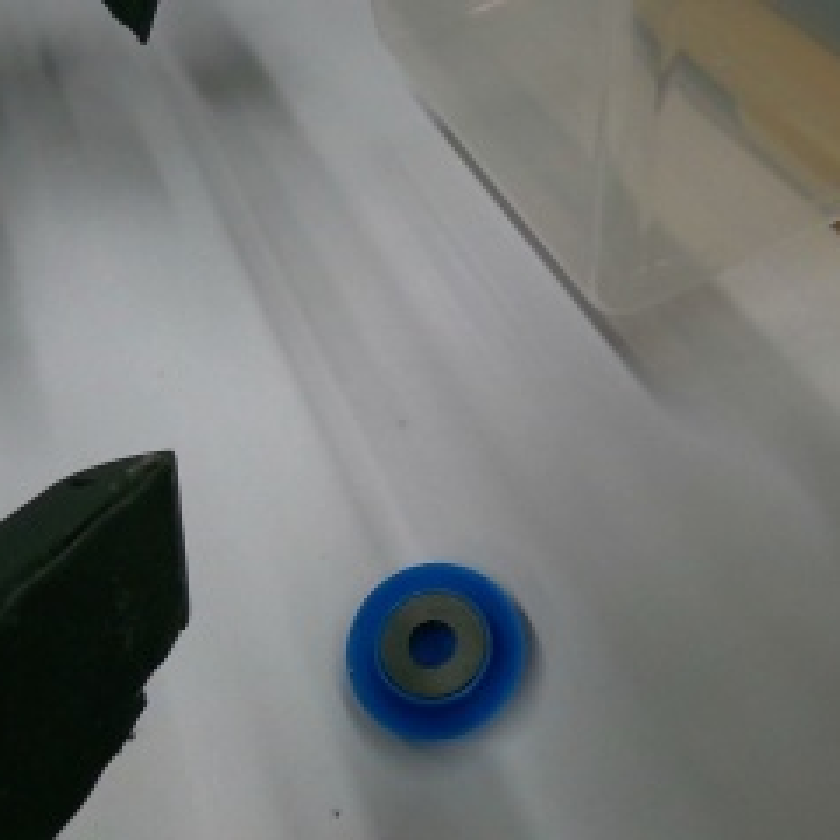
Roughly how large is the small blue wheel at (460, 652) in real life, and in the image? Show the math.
Physical span ≈ 2.9 cm
Endpoints: (348, 652), (526, 652)
Span in the image = 526 - 348 = 178 px
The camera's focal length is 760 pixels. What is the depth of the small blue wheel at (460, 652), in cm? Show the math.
Depth = focal length * physical span / span in the image = 760 * 2.9 / 178 = 12.4 cm
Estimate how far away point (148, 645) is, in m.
0.075
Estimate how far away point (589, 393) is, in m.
0.160
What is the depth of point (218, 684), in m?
0.131
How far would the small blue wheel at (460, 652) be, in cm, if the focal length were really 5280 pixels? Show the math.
Depth = focal length * physical span / span in the image = 5280 * 2.9 / 178 = 86.0 cm
